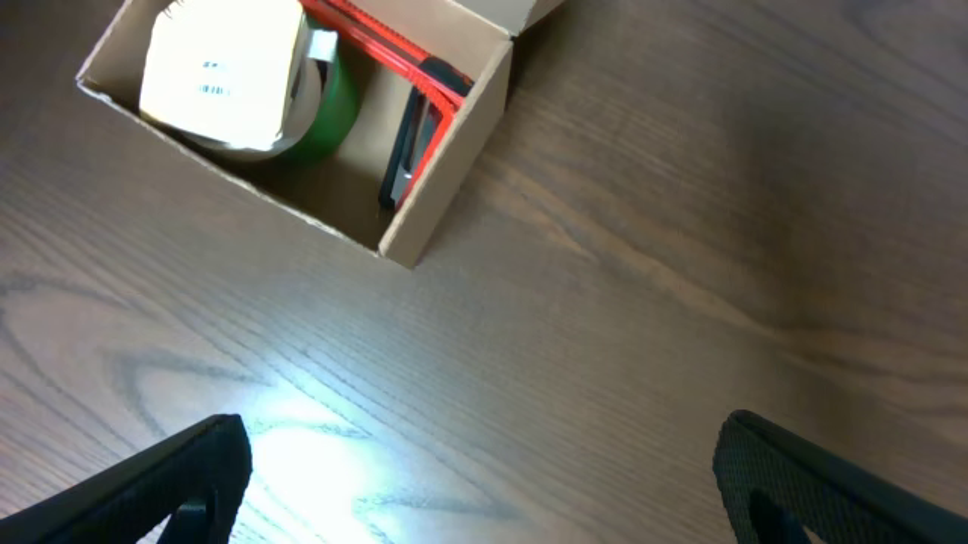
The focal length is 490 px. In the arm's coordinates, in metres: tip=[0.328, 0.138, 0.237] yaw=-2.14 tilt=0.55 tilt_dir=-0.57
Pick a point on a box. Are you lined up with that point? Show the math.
Box: at (465, 29)
Where the gripper would land: (480, 363)
Gap right in the picture ≈ -0.010 m
Gap up in the picture ≈ 0.185 m
Picture right, in the arm's axes = (cos(yaw), sin(yaw)) = (cos(-2.14), sin(-2.14)) = (-0.539, -0.842)
Picture up, in the arm's axes = (-sin(yaw), cos(yaw)) = (0.842, -0.539)
Move = gap right × picture right + gap up × picture up = -0.010 × (-0.539, -0.842) + 0.185 × (0.842, -0.539) = (0.161, -0.091) m
Goal = tip + move = (0.328, 0.138) + (0.161, -0.091) = (0.489, 0.047) m
Distance to move = √(0.161² + (-0.091)²) = 0.185 m
Lined up (within 0.02 m)? 0.185 ≥ 0.02, so no
